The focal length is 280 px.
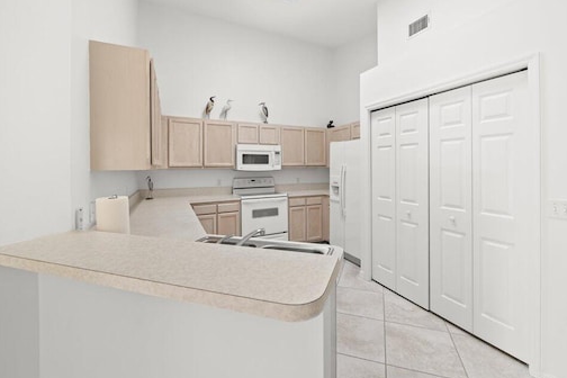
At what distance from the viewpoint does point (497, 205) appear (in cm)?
203

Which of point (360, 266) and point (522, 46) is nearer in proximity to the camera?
point (522, 46)

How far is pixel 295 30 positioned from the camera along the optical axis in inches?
186

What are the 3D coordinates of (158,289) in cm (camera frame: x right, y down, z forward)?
(-32, 26, 78)

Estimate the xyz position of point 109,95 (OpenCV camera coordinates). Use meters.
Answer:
(-1.00, -0.55, 1.70)

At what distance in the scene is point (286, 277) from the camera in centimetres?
81

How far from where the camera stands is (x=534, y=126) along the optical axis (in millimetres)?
1702

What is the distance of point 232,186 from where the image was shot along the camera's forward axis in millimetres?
4856

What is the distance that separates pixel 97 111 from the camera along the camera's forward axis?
1.69m

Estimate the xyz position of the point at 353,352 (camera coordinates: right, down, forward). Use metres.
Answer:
(0.53, 1.20, 2.12)

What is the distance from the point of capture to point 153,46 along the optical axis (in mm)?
4192

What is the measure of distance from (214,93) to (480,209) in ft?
13.3

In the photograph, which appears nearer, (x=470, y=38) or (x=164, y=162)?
(x=470, y=38)

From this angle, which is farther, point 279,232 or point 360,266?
point 279,232

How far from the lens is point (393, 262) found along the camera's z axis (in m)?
3.11

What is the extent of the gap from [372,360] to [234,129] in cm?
357

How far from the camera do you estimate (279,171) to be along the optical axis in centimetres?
528

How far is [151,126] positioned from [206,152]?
2.28 metres

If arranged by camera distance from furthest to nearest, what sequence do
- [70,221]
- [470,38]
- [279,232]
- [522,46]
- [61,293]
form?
1. [279,232]
2. [470,38]
3. [522,46]
4. [70,221]
5. [61,293]

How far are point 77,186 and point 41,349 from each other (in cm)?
70

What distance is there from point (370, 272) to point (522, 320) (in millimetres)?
1685

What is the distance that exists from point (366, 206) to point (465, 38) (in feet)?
6.45

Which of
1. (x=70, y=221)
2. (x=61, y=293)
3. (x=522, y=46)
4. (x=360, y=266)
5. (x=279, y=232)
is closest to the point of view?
(x=61, y=293)
